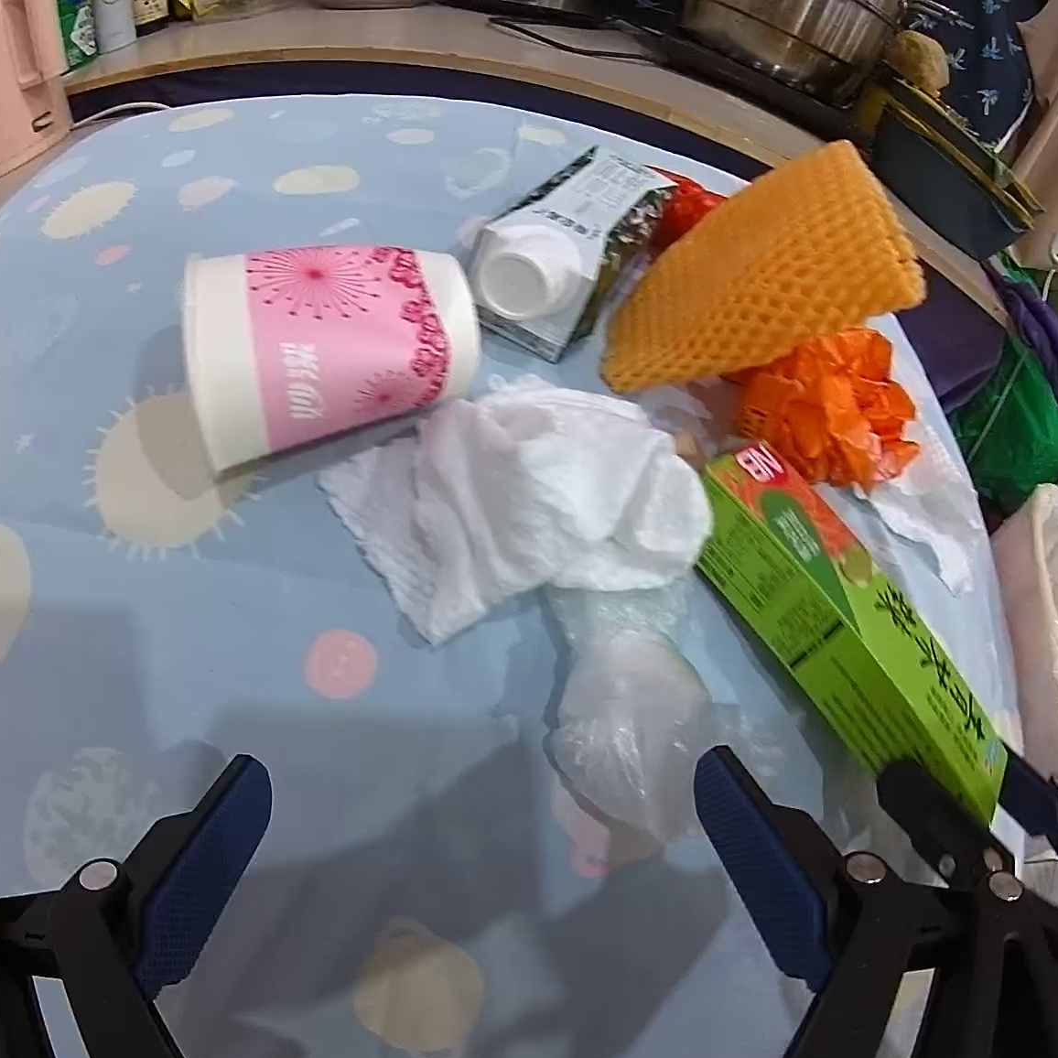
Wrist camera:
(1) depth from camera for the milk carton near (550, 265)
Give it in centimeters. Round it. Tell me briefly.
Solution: In this image, the depth of the milk carton near (550, 265) is roughly 16 cm.
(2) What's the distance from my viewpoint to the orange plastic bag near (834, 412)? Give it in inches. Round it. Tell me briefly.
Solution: The distance between the lens and the orange plastic bag near (834, 412) is 6 in.
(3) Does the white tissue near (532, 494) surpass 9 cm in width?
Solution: No.
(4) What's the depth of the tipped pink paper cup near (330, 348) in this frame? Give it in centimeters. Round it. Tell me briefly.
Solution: Along the camera's viewing axis, the tipped pink paper cup near (330, 348) is 14 cm out.
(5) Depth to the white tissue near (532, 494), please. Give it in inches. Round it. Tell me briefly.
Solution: In this image, the depth of the white tissue near (532, 494) is roughly 5 in.
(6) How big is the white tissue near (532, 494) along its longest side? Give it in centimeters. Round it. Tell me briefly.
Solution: Lengthwise, the white tissue near (532, 494) comes in at around 10 cm.
